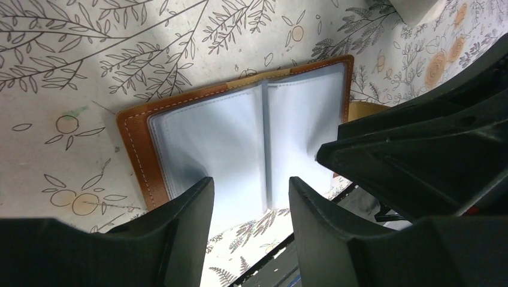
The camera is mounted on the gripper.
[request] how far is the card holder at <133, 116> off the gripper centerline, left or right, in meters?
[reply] 0.055 m to the left
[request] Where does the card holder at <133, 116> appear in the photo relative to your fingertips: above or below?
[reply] above
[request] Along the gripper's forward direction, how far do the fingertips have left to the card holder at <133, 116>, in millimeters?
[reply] approximately 7 mm
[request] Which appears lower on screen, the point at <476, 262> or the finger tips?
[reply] the point at <476, 262>
